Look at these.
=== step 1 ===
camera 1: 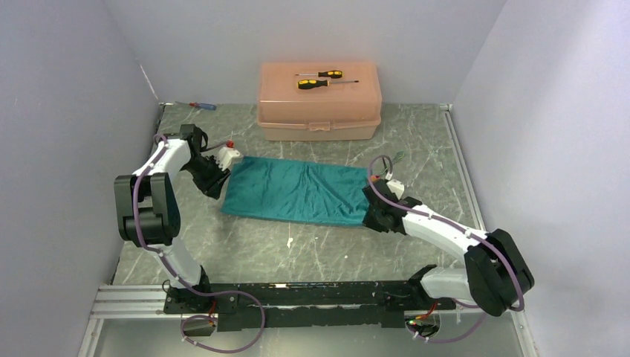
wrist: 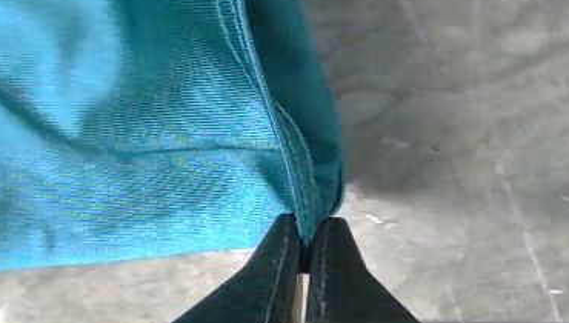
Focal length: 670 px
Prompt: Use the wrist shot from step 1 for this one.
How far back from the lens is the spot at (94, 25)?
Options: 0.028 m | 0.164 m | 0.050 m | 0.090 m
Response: 0.164 m

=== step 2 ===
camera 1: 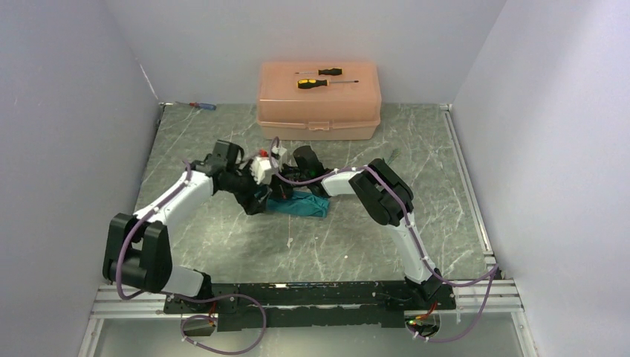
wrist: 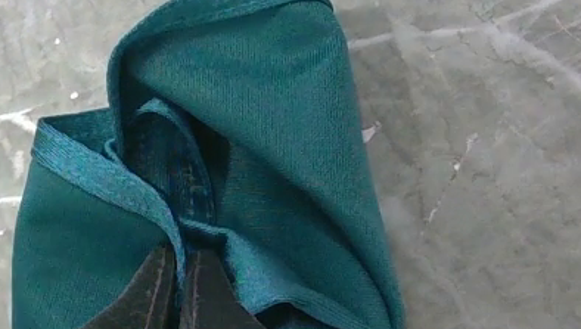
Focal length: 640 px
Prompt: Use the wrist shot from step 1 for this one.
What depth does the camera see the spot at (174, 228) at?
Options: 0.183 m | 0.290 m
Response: 0.183 m

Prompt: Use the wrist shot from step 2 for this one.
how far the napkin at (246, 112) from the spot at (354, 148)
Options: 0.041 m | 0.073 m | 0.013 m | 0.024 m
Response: 0.024 m

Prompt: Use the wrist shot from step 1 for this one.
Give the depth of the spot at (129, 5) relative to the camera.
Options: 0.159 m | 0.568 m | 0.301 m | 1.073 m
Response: 0.159 m

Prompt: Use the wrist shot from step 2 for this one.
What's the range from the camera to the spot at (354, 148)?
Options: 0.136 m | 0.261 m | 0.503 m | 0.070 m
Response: 0.136 m

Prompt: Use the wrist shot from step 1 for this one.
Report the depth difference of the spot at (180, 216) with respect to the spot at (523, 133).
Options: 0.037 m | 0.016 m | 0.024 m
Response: 0.037 m

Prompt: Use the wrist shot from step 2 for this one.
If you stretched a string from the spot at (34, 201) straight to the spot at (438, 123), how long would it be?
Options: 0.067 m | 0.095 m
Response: 0.095 m

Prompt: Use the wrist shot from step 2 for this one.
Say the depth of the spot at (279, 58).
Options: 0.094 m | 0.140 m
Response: 0.140 m

